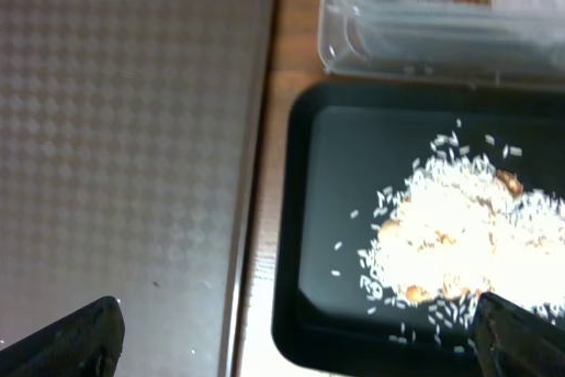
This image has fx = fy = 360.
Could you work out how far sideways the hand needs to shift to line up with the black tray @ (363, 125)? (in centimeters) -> 5.0 to the right
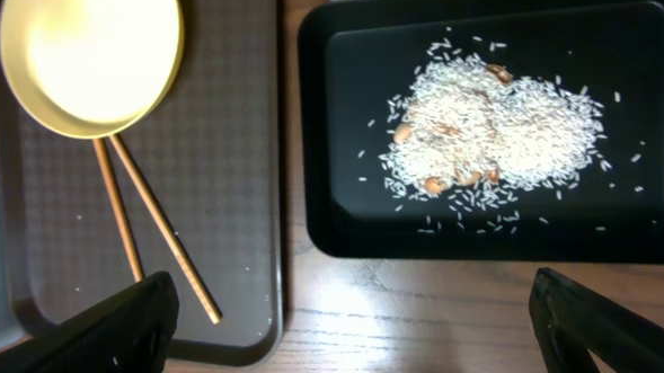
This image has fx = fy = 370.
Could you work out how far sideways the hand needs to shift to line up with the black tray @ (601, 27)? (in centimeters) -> 18.1 to the right
